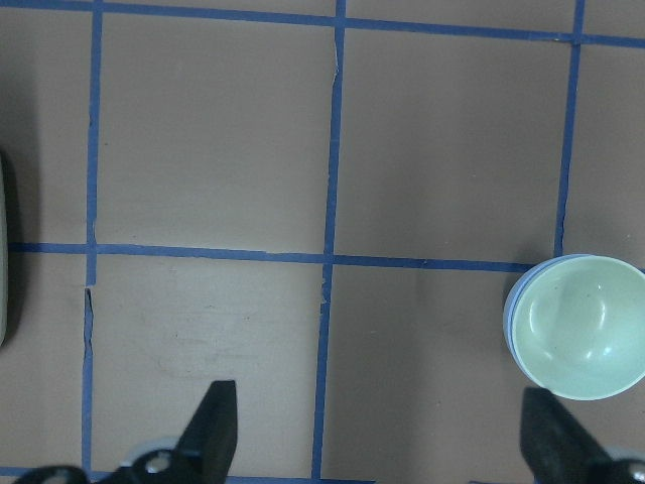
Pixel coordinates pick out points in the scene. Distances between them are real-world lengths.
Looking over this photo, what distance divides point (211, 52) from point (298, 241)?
210 mm

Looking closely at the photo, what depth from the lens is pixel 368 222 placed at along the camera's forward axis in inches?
19.15

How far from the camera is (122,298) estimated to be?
483 mm

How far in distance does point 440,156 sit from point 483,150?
1.76 inches

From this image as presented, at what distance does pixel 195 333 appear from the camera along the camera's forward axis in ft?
1.596

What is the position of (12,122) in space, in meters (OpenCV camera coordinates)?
(-0.315, -0.123, 0.470)

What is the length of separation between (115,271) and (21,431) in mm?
198

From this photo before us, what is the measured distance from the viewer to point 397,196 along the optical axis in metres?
0.486

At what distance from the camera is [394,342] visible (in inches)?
19.48

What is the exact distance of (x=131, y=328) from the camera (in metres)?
0.485

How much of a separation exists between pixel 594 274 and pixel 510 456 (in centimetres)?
21.5

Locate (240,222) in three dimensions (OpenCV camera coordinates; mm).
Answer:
(-87, -22, 482)

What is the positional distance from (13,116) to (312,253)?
0.332 m

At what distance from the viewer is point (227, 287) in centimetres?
48.5

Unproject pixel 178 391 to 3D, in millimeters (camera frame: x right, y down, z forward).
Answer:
(-153, 155, 490)

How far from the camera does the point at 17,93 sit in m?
0.468

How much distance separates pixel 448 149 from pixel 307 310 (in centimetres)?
22.2

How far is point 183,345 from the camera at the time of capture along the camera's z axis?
487 mm
